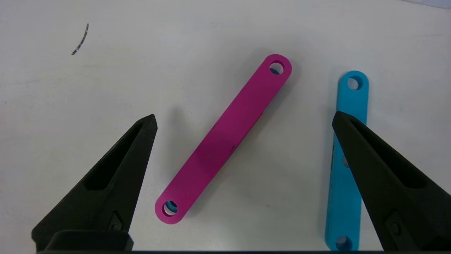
The true width of the pink strip at column 205, row 161 is 0.8 in.
The maximum extent of the pink strip at column 205, row 161 is roughly 5.1 in.
Measured from the camera, the pink strip at column 205, row 161 is 5.6 in away.
